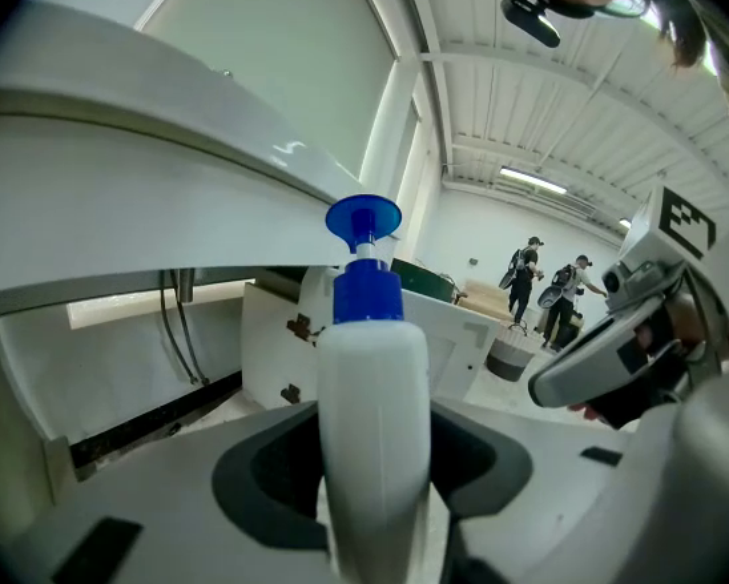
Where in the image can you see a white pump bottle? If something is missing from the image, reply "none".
(373, 423)
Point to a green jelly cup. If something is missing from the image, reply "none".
none
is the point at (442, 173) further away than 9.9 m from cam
No.
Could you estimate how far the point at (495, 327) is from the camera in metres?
0.251
